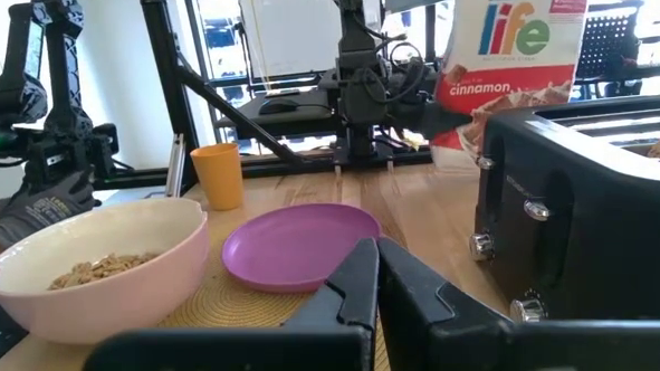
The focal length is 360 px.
1. Are the camera and the surface at [318, 53] separated by more than 700cm?
no
2. Are the camera and the surface at [657, 287] separated by more than 11cm?
yes
3. Are the camera and the surface at [281, 54] separated by more than 200cm?
yes
4. Are the camera and the surface at [18, 277] separated by more than 50cm?
no
